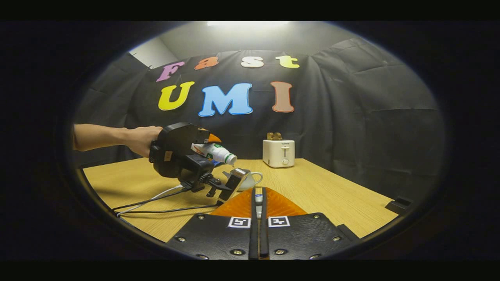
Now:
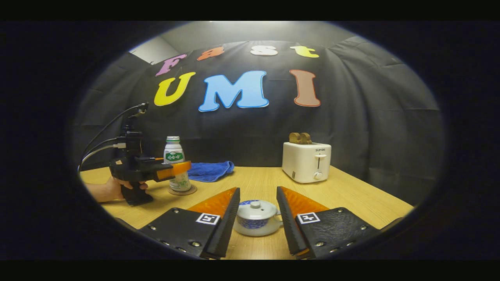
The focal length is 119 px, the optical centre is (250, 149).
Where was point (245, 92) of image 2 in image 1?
[235, 102]
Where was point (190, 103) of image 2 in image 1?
[191, 109]
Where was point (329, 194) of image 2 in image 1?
[294, 174]
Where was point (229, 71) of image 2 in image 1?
[223, 82]
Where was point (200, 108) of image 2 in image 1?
[200, 114]
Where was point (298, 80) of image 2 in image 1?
[276, 91]
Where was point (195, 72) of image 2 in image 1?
[194, 82]
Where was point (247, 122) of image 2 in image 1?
[236, 125]
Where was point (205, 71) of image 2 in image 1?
[202, 81]
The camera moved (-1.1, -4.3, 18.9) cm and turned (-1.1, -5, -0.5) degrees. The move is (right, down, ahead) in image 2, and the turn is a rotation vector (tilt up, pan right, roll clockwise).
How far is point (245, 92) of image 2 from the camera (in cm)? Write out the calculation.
Same point in image 1: (235, 102)
Lens distortion: too large to triangulate
Depth by eye ≈ 53.8 cm
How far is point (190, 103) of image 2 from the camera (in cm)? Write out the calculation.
Same point in image 1: (191, 109)
Lens distortion: too large to triangulate
Depth by eye ≈ 55.7 cm
